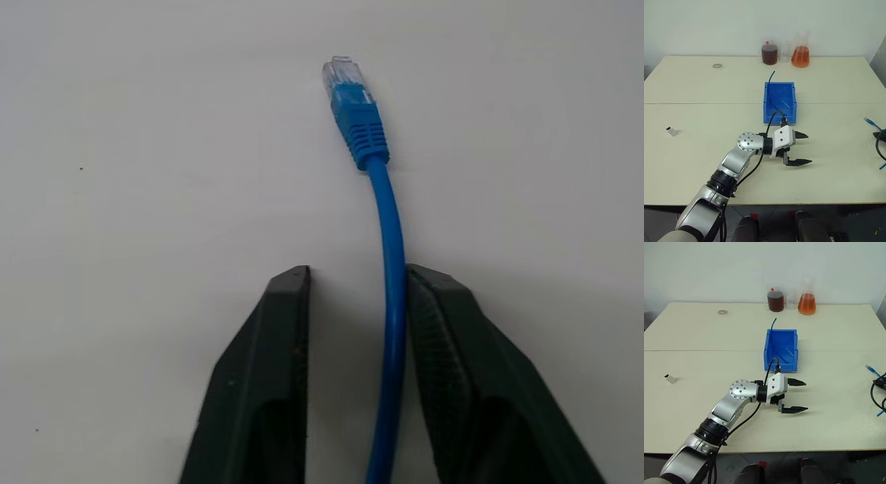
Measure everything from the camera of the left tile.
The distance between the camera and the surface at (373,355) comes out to 3.7 inches.
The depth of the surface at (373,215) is 4.3 inches.
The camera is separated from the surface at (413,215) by 4.2 inches.
